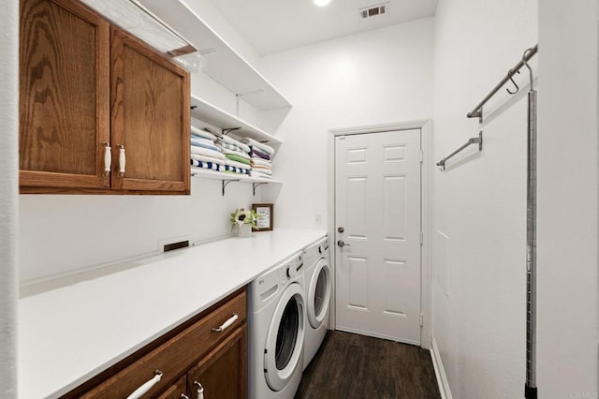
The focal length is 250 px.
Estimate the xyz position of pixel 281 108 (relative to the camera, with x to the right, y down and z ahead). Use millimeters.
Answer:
(-199, -993, 2756)

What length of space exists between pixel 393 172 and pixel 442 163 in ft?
2.14

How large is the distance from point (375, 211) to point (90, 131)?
2.14 m

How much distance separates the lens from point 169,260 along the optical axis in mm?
1453

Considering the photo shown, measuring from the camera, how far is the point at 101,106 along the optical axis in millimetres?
982

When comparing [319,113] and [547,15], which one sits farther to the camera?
[319,113]

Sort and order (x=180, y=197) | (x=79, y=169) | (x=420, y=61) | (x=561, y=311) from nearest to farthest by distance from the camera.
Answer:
(x=561, y=311), (x=79, y=169), (x=180, y=197), (x=420, y=61)

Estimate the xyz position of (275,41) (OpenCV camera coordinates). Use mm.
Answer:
(-244, -1613, 2590)

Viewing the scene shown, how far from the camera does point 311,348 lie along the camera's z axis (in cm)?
192

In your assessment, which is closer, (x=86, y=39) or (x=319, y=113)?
(x=86, y=39)

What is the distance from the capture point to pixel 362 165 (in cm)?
246

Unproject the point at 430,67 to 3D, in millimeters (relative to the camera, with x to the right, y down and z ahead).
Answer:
(1186, -1186, 2283)

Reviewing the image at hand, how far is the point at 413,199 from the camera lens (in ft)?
7.56

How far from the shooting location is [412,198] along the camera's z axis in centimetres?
231

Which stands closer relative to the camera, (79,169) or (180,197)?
(79,169)

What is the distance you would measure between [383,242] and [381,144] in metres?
0.92

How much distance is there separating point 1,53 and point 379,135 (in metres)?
2.41

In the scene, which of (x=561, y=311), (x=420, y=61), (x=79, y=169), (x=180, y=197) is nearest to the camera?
(x=561, y=311)

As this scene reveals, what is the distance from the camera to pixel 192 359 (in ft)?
2.78

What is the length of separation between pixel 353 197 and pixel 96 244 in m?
1.99

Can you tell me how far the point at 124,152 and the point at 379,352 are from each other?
2337 millimetres

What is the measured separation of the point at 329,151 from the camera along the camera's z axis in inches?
100

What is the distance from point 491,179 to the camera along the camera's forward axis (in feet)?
3.19
